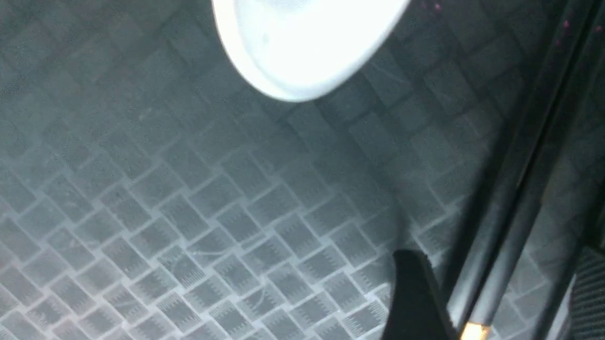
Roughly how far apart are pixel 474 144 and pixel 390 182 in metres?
0.023

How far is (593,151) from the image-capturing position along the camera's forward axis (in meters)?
0.114

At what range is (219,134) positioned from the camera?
0.120 meters

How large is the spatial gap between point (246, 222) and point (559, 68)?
0.086 m

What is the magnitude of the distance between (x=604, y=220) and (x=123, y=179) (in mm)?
123

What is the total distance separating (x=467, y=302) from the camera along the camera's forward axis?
0.425ft

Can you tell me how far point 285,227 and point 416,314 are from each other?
5.2 cm

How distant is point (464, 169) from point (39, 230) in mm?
117

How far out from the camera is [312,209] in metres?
0.127

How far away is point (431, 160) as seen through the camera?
4.71 inches

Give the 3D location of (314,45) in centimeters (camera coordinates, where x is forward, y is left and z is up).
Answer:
(9.7, -0.3, 2.6)

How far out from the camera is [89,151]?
4.86 inches

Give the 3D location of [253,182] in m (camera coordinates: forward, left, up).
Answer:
(0.125, 0.013, -0.003)

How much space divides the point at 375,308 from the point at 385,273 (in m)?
0.012

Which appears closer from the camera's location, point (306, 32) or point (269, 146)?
point (306, 32)

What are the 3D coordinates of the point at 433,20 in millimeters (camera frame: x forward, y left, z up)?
(107, -30, 34)

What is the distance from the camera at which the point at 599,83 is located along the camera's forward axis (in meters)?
0.109

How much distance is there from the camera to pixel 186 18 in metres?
0.110

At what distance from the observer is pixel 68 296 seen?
140 millimetres

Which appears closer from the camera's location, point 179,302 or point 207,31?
point 207,31

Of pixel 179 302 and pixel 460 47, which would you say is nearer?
pixel 460 47
